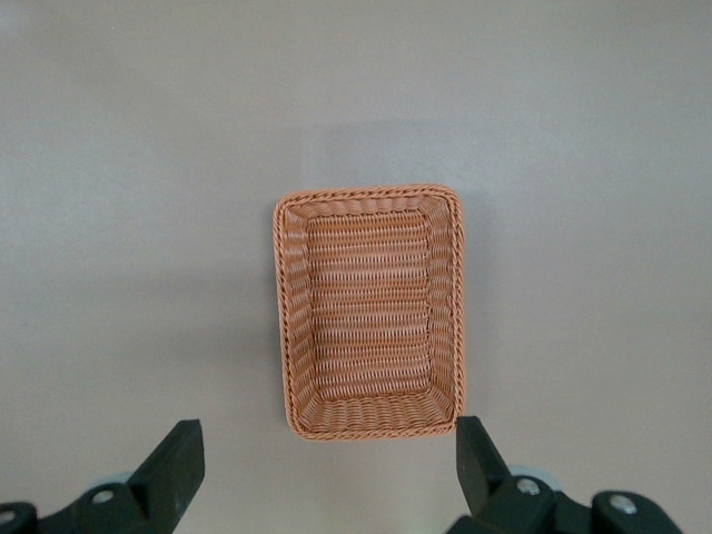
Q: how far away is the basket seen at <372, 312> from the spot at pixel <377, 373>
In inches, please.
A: approximately 3.6 in
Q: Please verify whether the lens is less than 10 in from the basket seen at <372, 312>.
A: no
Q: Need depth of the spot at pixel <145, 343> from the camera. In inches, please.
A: approximately 24.9 in
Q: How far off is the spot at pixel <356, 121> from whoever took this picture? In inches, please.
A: approximately 23.2 in
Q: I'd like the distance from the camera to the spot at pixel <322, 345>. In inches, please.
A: approximately 24.8 in
